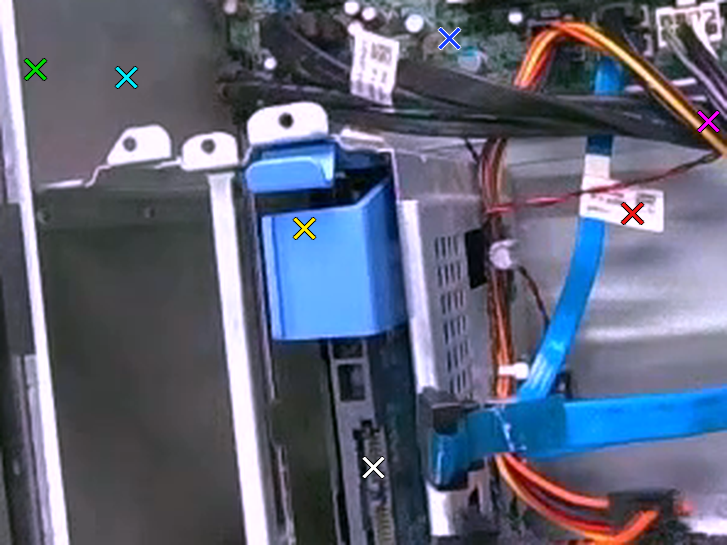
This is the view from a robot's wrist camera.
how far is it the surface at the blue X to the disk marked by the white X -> 17.3 centimeters
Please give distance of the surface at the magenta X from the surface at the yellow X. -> 12.0 centimeters
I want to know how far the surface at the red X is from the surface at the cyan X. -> 14.7 centimeters
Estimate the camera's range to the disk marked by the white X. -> 20.3 centimeters
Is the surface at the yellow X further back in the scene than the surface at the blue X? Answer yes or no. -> no
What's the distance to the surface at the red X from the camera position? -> 27.0 centimeters
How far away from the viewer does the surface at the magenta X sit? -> 25.1 centimeters
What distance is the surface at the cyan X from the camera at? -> 27.2 centimeters
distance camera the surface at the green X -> 22.4 centimeters
